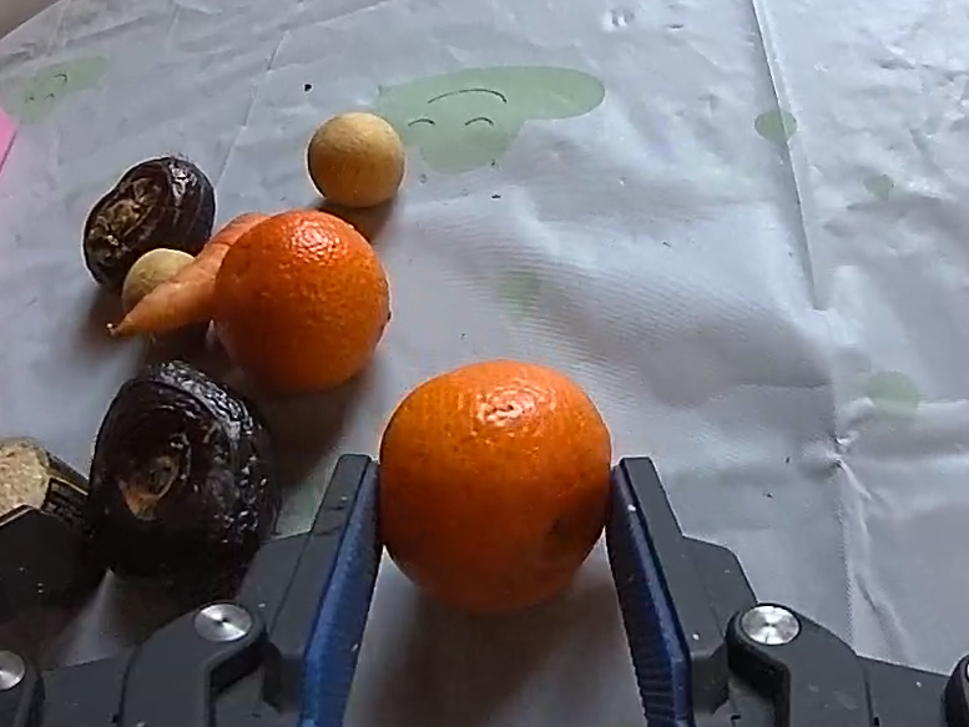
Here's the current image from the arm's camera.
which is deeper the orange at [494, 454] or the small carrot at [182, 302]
The small carrot.
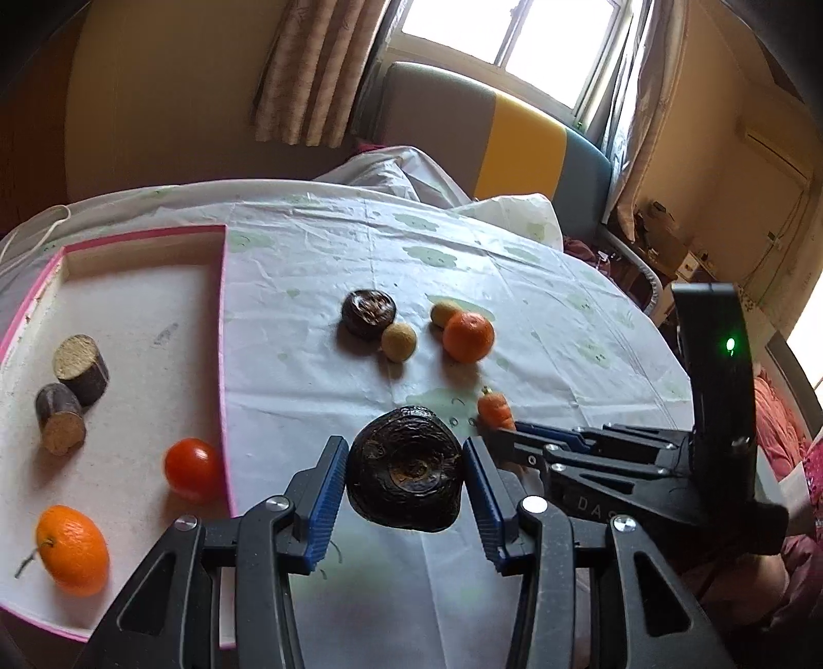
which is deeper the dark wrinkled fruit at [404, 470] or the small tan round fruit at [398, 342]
The small tan round fruit.
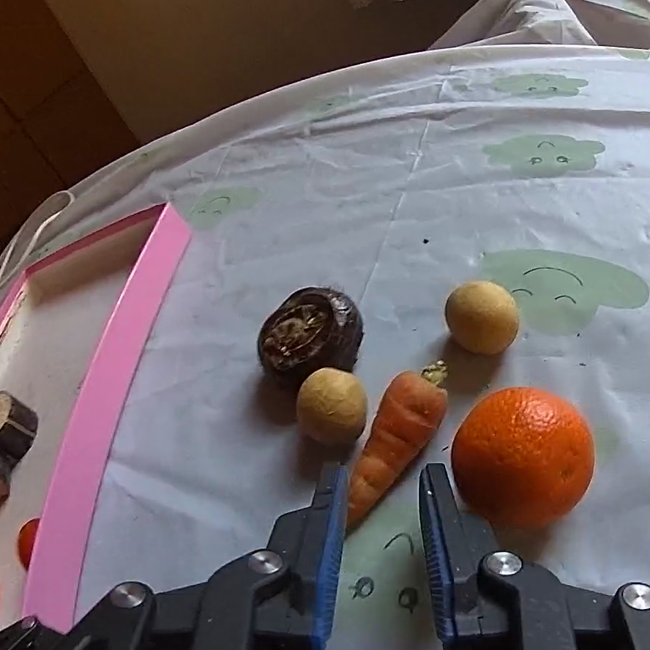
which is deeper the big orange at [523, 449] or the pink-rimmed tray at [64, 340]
The pink-rimmed tray.
